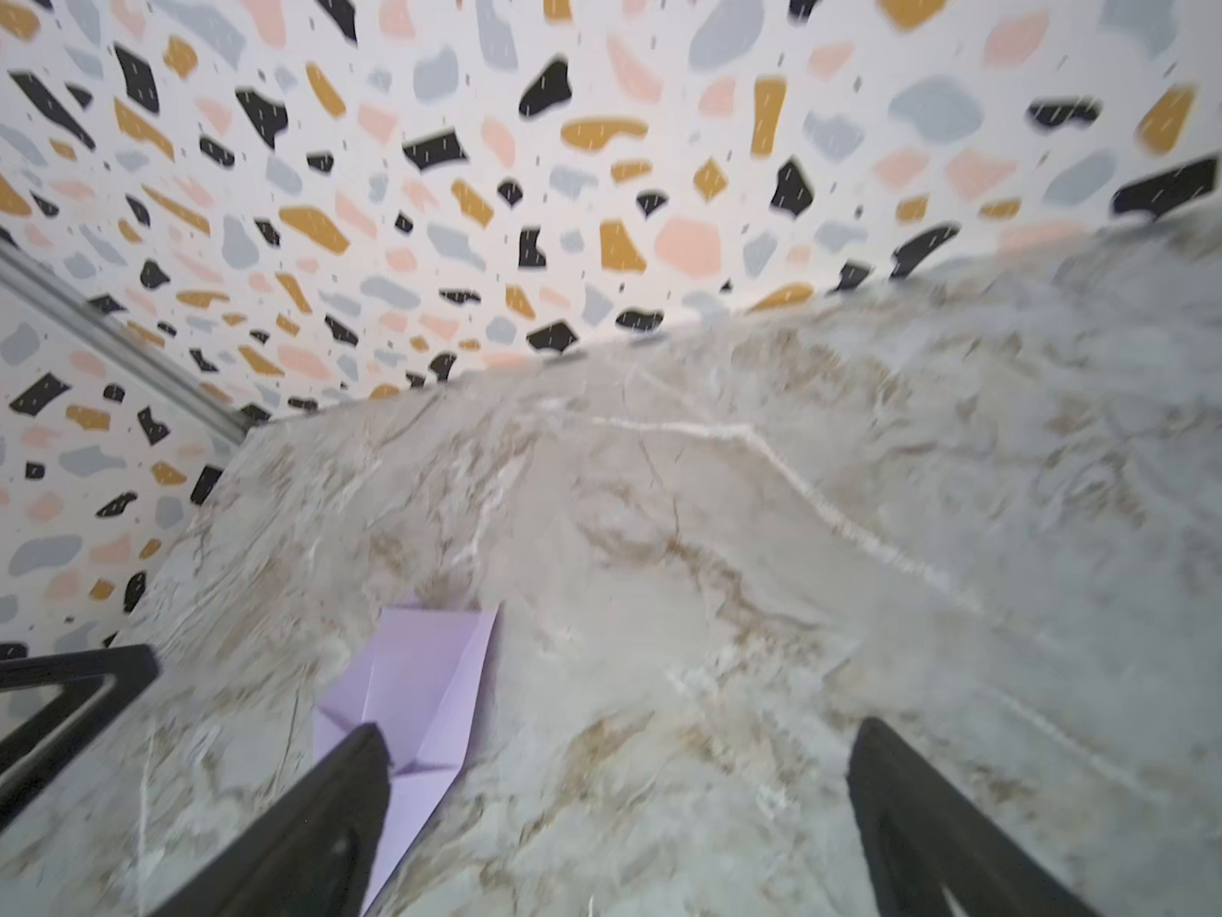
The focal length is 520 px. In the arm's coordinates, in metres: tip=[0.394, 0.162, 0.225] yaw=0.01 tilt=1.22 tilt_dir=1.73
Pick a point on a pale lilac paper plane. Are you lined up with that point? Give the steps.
Pale lilac paper plane: pixel (409, 685)
Spot straight below the gripper: (790, 860)
Offset right in the picture ≈ -0.251 m
Offset up in the picture ≈ 0.108 m
Picture right, in the arm's axes = (cos(yaw), sin(yaw)) = (cos(0.01), sin(0.01)) = (1.000, 0.010)
Picture up, in the arm's axes = (-sin(yaw), cos(yaw)) = (-0.010, 1.000)
Move = offset right · picture right + offset up · picture up = -0.251 · (1.000, 0.010) + 0.108 · (-0.010, 1.000) = (-0.252, 0.105) m
Target = tip + move = (0.394, 0.162) + (-0.252, 0.105) = (0.142, 0.267) m
Distance to move = √((-0.252)² + 0.105²) = 0.273 m
Lined up (within 0.02 m)? 0.273 ≥ 0.02, so no
